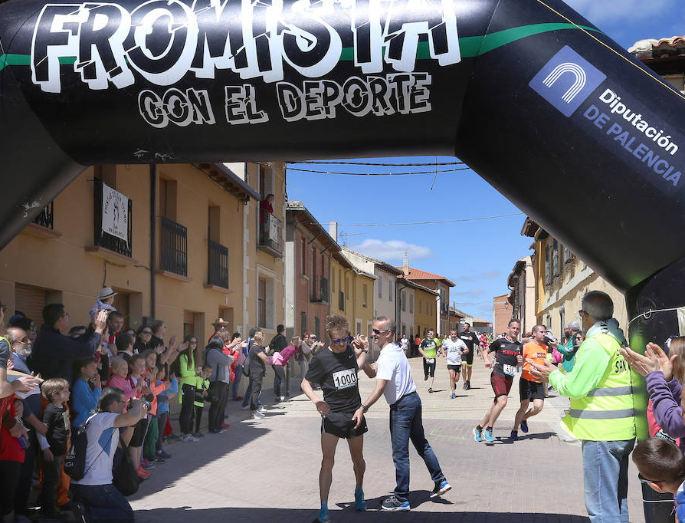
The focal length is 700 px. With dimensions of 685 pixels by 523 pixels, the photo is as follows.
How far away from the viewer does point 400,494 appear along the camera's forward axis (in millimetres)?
6570

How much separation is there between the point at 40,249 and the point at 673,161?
7591 millimetres

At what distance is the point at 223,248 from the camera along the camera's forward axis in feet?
55.5

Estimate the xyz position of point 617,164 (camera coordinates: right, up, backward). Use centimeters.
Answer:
(147, 52, -374)

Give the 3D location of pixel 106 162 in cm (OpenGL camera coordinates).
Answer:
(-153, 64, -454)

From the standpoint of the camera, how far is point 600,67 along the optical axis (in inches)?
149

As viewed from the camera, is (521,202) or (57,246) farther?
(57,246)

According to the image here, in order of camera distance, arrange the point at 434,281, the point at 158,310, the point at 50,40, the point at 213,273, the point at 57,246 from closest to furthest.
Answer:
the point at 50,40
the point at 57,246
the point at 158,310
the point at 213,273
the point at 434,281

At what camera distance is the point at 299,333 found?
2745 centimetres

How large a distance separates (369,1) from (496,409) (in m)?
7.65

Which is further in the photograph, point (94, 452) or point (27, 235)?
point (27, 235)

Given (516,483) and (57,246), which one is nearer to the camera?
(516,483)

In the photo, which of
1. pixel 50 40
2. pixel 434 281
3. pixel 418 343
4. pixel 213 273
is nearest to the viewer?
pixel 50 40

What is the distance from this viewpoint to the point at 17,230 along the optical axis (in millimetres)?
4552

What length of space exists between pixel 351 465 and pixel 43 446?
12.6 ft

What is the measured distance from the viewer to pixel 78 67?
4.05m

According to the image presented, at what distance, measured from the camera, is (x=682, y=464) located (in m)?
3.06

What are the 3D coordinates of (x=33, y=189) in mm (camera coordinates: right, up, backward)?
(-1948, 456, -4412)

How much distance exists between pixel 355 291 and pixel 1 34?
134 ft

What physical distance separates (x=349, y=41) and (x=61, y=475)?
4.71m

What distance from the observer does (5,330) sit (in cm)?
645

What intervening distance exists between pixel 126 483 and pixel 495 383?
238 inches

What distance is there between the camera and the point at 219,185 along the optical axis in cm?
1672
